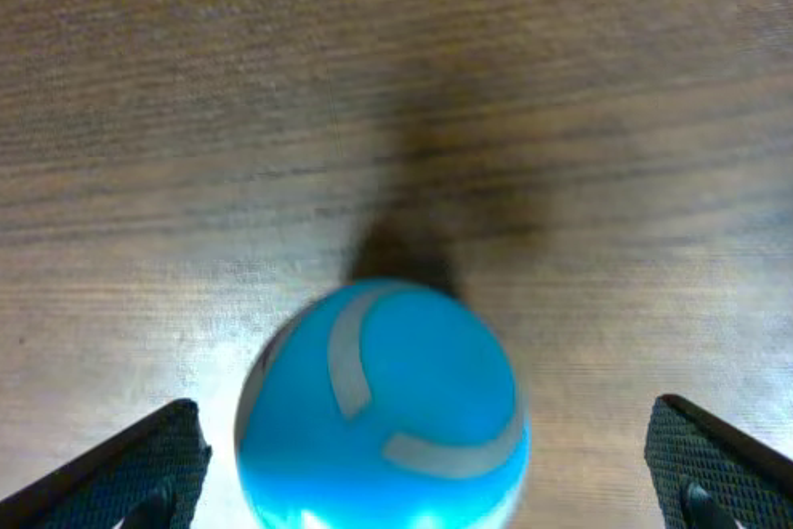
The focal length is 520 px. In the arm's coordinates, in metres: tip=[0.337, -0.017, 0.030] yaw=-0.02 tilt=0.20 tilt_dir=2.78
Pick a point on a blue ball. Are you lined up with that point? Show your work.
Blue ball: pixel (385, 422)
Where the gripper would land: (426, 425)
Offset right in the picture: about -0.004 m
Offset up in the picture: about 0.008 m
Picture right, in the arm's axes = (cos(yaw), sin(yaw)) = (cos(-0.02), sin(-0.02)) = (1.000, -0.020)
Picture up, in the arm's axes = (-sin(yaw), cos(yaw)) = (0.020, 1.000)
Move = offset right * picture right + offset up * picture up = -0.004 * (1.000, -0.020) + 0.008 * (0.020, 1.000) = (-0.004, 0.008) m
Target = tip + move = (0.337, -0.017) + (-0.004, 0.008) = (0.333, -0.009) m
Distance to move = sqrt((-0.004)^2 + 0.008^2) = 0.009 m
Lined up (within 0.02 m)? 0.009 < 0.02, so yes
